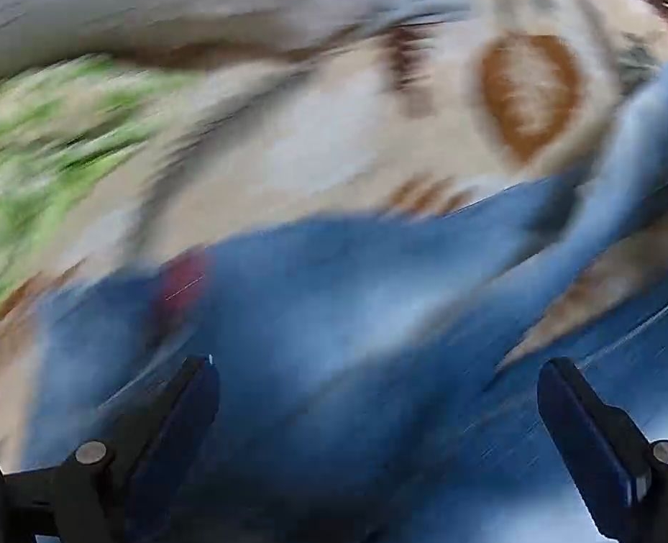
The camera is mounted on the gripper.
Measured in 3D, the distance from the spot at (308,352) to the blue jeans at (377,323) is 4 cm.
The Euclidean distance from the spot at (426,236) to the spot at (461,98) measures 15 cm.
Looking through the camera, the spot at (209,483) is about 18 cm away.
The z-distance from the camera to the blue jeans at (377,323) is 20 cm.
